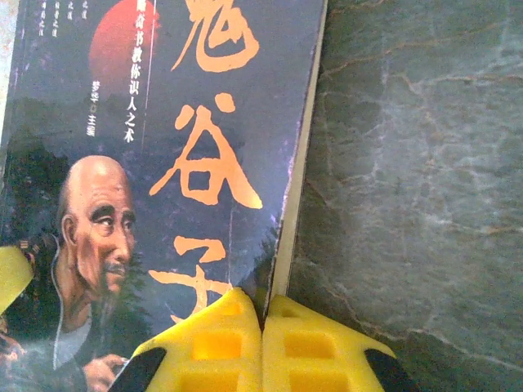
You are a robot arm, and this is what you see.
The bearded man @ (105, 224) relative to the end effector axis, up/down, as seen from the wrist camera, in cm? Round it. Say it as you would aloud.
One centimetre up.
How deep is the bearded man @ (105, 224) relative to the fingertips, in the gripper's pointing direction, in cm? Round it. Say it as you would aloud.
Three centimetres.
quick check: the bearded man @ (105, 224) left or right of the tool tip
Left.
